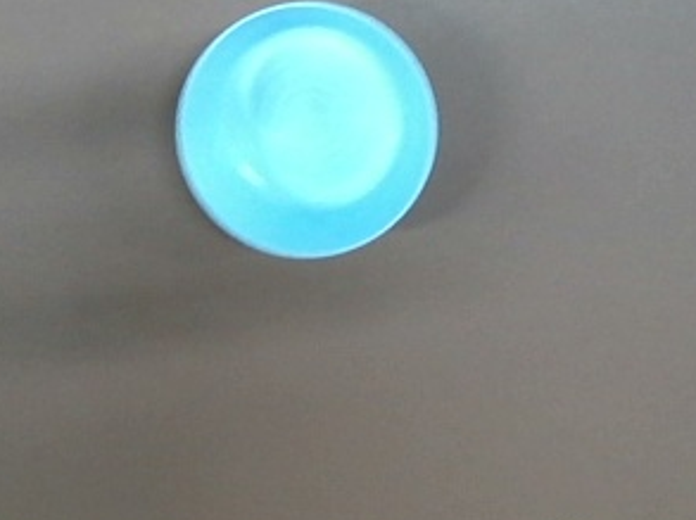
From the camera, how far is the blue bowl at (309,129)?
About 468 millimeters
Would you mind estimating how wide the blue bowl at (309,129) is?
About 126 millimeters
